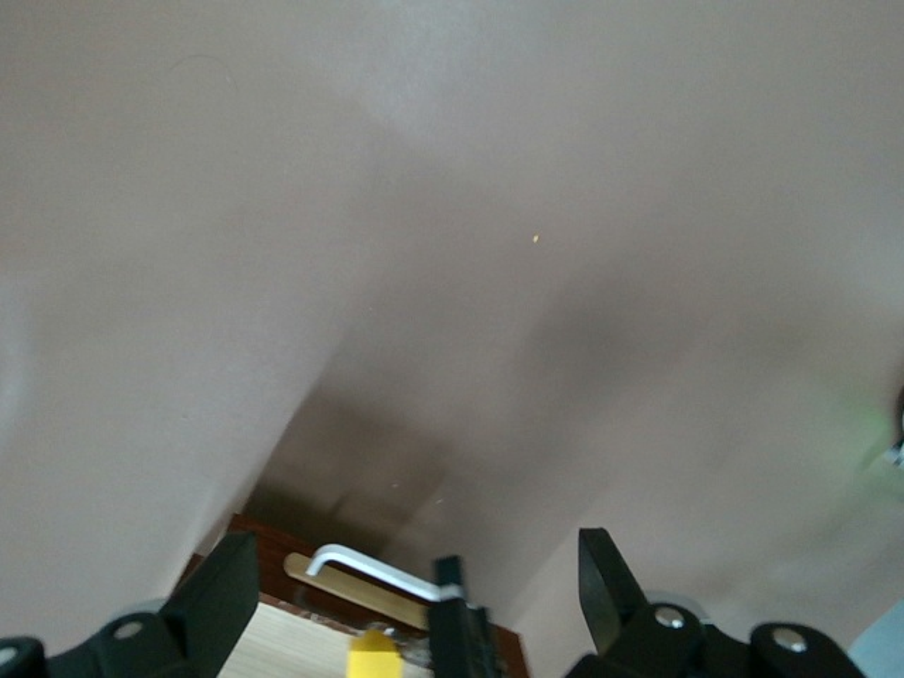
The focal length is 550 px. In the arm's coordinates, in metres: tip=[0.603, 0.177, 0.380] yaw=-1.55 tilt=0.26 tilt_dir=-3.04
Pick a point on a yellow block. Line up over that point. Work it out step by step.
Yellow block: pixel (375, 657)
Going straight down, the gripper lands at: (430, 254)
Error right in the image ~ -0.056 m
Error up in the image ~ -0.325 m
Image right, in the arm's axes = (cos(yaw), sin(yaw)) = (cos(-1.55), sin(-1.55)) = (0.021, -1.000)
Image up, in the arm's axes = (-sin(yaw), cos(yaw)) = (1.000, 0.021)
Move = error right * image right + error up * image up = -0.056 * (0.021, -1.000) + (-0.325) * (1.000, 0.021) = (-0.326, 0.049) m
New position = tip + move = (0.603, 0.177) + (-0.326, 0.049) = (0.277, 0.226) m
Distance to move = sqrt((-0.326)**2 + 0.049**2) = 0.330 m
Already lined up (within 0.02 m)? 0.330 >= 0.02, so no
